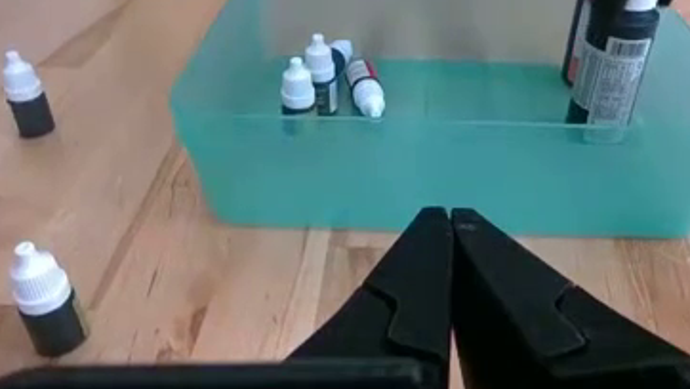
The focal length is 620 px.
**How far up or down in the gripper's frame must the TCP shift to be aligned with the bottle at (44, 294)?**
The gripper's vertical error to the bottle at (44, 294), expressed in its own frame, is 7.7cm down.

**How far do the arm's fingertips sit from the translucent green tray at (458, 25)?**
The fingertips are 31.4cm from the translucent green tray at (458, 25).

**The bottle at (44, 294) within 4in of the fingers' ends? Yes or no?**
no

